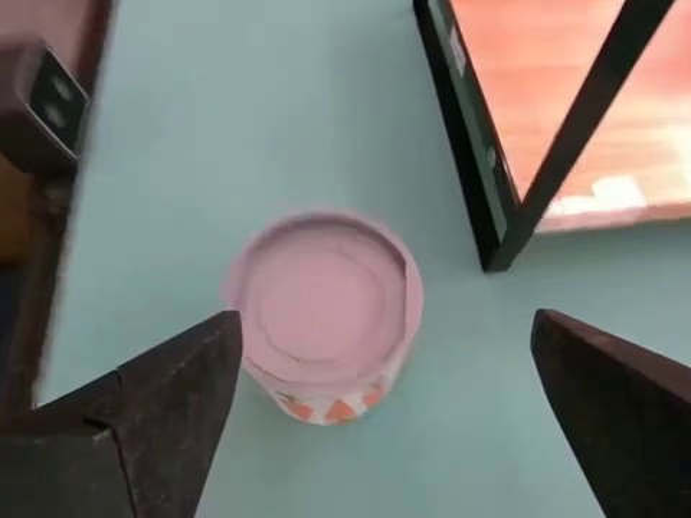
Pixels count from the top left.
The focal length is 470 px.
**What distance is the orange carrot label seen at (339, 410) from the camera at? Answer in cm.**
15.2

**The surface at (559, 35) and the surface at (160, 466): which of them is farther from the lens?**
surface at (559, 35)

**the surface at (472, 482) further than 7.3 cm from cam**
yes

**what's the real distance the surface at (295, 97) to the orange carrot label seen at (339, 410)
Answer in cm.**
18.7

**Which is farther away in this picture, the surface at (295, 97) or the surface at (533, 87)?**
surface at (295, 97)

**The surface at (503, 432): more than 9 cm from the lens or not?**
yes

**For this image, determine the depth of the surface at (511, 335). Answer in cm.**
20.1

